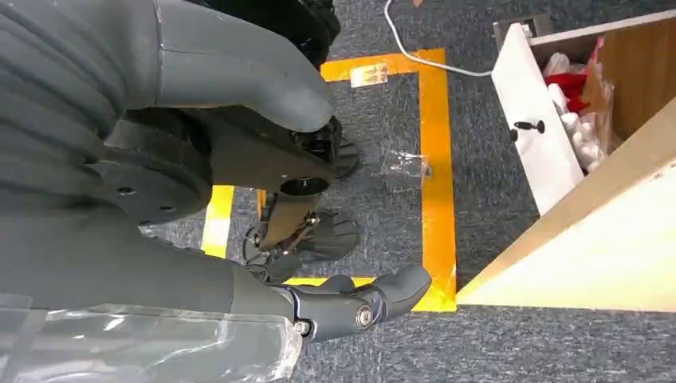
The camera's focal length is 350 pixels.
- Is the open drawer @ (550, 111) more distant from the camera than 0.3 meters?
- Yes
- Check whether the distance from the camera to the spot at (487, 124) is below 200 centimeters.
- Yes
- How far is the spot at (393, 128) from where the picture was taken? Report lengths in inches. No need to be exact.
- 31 inches
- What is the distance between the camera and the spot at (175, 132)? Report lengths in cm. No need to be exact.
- 20 centimeters
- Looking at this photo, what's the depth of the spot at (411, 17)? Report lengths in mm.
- 874 millimeters
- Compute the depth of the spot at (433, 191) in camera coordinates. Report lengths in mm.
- 715 millimeters
